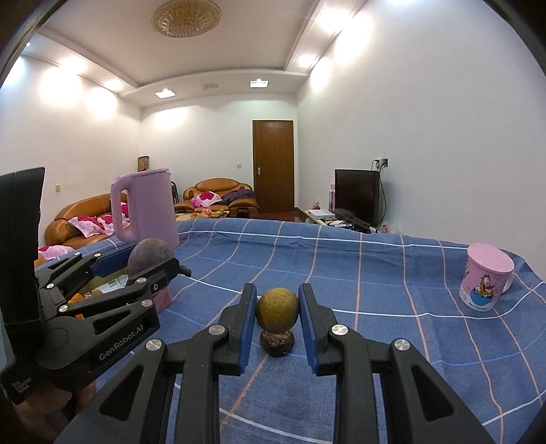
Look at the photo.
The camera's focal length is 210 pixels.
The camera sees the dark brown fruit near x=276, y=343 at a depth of 0.6 ft.
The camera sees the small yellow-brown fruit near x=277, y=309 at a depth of 0.4 ft.
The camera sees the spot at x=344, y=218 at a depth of 6.5 ft.
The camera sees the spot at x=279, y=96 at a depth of 12.8 ft.
